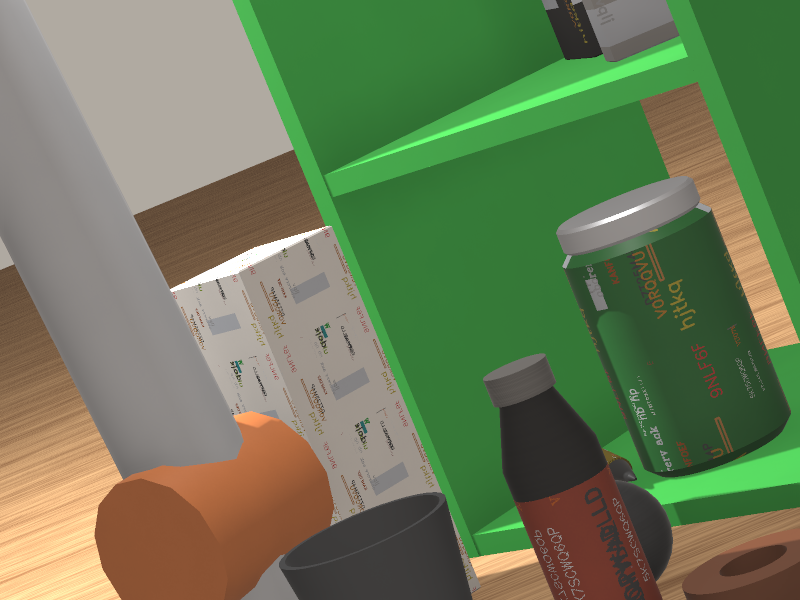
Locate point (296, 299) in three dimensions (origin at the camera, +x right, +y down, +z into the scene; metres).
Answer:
(-0.053, 0.000, 1.331)

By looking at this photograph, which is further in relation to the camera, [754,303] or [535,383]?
[754,303]

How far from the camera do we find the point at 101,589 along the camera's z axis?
5.877 ft

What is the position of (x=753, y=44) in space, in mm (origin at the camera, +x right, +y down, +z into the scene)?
(169, -122, 1242)

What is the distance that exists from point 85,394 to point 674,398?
31.1cm

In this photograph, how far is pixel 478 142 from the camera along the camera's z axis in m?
1.34

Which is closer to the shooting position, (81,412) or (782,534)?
(782,534)

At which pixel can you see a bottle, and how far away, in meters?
(565, 490), 1.141 meters

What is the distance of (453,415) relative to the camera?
4.772ft

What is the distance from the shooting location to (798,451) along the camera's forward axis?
1.34 m

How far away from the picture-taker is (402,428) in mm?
1363

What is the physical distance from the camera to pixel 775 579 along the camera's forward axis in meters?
1.12

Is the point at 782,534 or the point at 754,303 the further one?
the point at 754,303

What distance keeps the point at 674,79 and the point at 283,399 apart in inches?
10.24

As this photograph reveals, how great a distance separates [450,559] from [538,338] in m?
0.36

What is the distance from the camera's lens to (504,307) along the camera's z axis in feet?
4.91

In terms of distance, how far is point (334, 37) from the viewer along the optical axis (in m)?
1.45

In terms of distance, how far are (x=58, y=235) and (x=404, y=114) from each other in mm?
281
